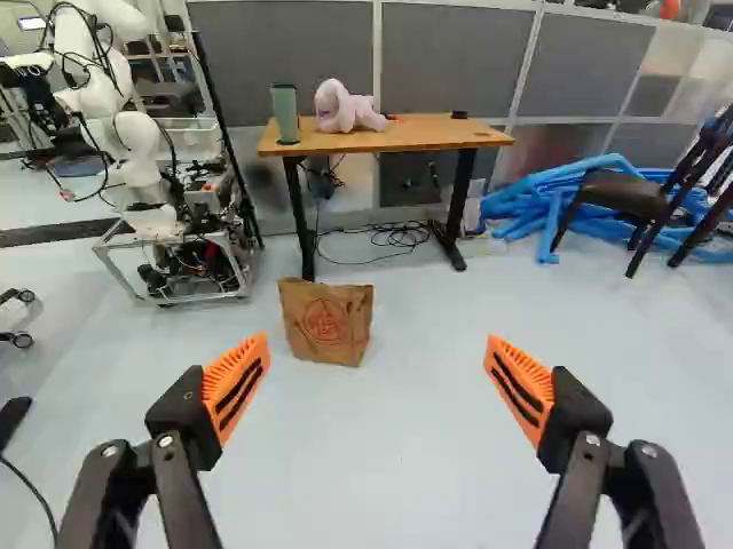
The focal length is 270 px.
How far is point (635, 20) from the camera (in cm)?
139.5
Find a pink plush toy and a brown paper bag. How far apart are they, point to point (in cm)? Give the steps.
Pink plush toy: pixel (347, 109), depth ≈ 113.2 cm
Brown paper bag: pixel (325, 321), depth ≈ 107.7 cm
Offset in the image plane ≈ 88.4 cm
Depth offset = 113.2 - 107.7 = 5.5 cm
Total distance = √(offset in the image plane² + depth offset²) = √(88.4² + 5.5²) = 88.6 cm
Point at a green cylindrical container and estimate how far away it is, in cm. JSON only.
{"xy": [284, 111], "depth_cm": 102.8}
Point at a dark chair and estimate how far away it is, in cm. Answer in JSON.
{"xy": [625, 197], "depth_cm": 139.6}
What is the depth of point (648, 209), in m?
1.369
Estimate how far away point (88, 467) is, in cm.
9.4
